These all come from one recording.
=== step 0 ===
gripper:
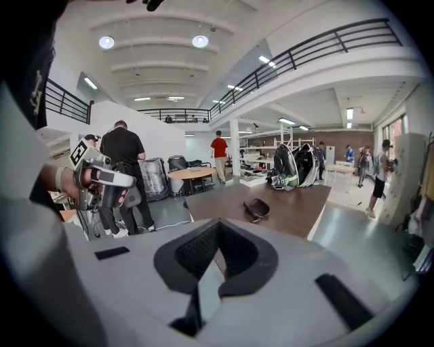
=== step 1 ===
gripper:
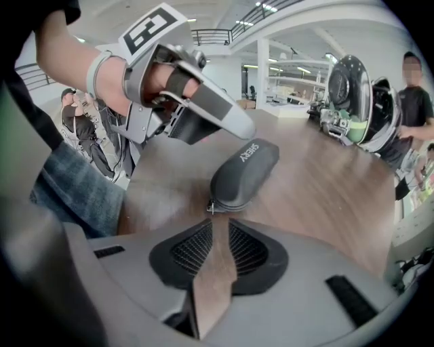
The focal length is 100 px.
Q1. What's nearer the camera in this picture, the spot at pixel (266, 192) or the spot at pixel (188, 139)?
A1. spot at pixel (188, 139)

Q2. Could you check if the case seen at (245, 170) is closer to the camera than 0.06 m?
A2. nope

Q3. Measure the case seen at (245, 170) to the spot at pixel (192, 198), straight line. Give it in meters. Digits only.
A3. 0.10

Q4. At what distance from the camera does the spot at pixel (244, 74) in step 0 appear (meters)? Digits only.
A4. 2.93

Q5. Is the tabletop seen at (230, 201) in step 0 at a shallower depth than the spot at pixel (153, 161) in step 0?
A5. yep

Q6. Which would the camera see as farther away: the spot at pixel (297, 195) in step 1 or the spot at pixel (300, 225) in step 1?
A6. spot at pixel (297, 195) in step 1

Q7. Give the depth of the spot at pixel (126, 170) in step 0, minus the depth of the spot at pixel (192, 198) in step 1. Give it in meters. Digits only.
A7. 0.80

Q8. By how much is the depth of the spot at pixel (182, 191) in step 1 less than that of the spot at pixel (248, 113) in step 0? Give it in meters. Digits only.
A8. 3.20

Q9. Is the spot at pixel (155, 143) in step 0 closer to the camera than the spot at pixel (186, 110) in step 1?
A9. nope

